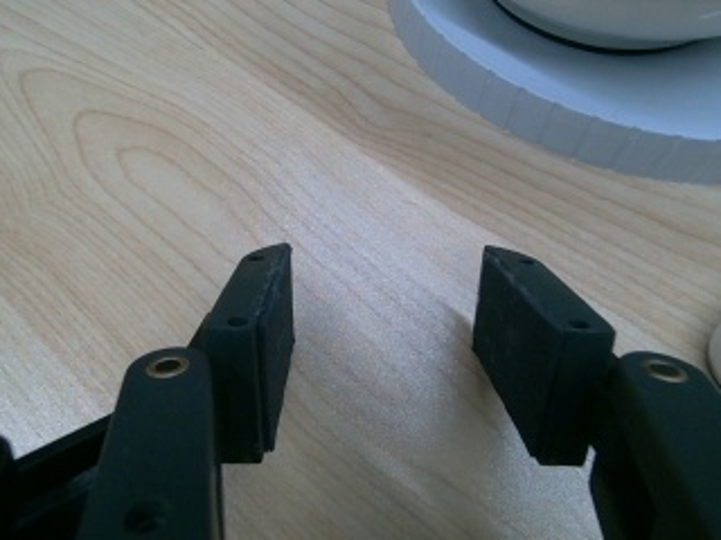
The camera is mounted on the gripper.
Find the depth of the point at (x=399, y=268). Measure in cm. -> Approximately 11.8 centimeters
Need the farther of the point at (x=568, y=190) and the point at (x=697, y=340) from the camera. -> The point at (x=568, y=190)
Any idea how far the point at (x=697, y=340) is from the point at (x=650, y=84) in cm? -> Approximately 7.1 centimeters
Distance, the point at (x=399, y=268) to the point at (x=19, y=183) in cm? -> Approximately 10.4 centimeters
The point at (x=37, y=73) — depth in cm? -> Approximately 15.0 centimeters
How far from the camera would you say the point at (x=179, y=302) is in cm? -> Approximately 11.2 centimeters
For this image, determine the depth of the point at (x=650, y=84). Measure in cm. -> Approximately 13.5 centimeters
The point at (x=19, y=183) is how far from the camera in cm? -> Approximately 12.8 centimeters
